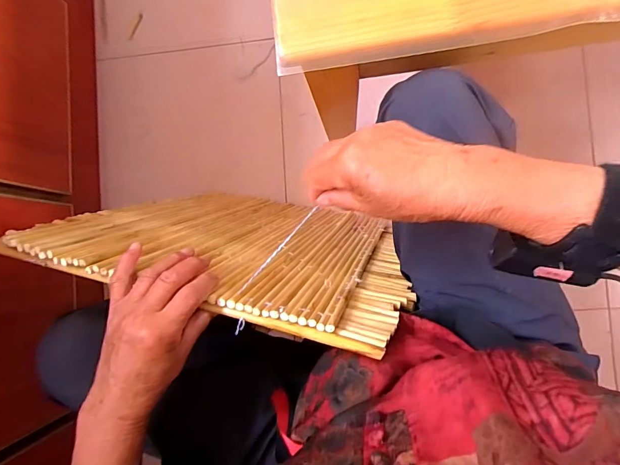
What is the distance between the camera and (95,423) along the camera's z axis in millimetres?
314

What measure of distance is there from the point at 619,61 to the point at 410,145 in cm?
71.8

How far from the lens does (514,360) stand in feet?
0.858

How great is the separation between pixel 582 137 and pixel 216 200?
704mm

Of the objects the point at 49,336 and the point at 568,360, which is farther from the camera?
the point at 49,336

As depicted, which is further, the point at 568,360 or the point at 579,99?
the point at 579,99

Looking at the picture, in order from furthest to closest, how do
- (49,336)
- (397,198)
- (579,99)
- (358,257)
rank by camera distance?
(579,99) → (358,257) → (49,336) → (397,198)

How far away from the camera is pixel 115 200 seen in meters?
0.876

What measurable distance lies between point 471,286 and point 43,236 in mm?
452

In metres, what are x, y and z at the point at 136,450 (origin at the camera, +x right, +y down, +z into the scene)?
(-0.141, 0.178, 0.318)

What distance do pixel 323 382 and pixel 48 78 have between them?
2.248 ft

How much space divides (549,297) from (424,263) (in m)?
0.121

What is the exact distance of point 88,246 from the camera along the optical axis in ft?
1.351

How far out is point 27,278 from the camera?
754mm

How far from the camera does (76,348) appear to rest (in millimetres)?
428

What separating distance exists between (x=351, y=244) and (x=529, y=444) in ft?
1.226

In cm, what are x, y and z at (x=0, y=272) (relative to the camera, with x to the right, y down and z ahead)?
(-55.5, 7.3, 70.4)

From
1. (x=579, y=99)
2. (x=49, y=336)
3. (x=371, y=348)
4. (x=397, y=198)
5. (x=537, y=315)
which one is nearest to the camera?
(x=397, y=198)

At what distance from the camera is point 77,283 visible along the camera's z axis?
28.09 inches

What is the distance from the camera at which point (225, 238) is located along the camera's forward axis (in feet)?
1.660

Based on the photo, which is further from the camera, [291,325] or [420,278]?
[420,278]

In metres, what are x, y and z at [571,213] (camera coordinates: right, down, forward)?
(0.155, -0.011, 0.224)

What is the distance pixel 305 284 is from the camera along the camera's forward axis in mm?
397
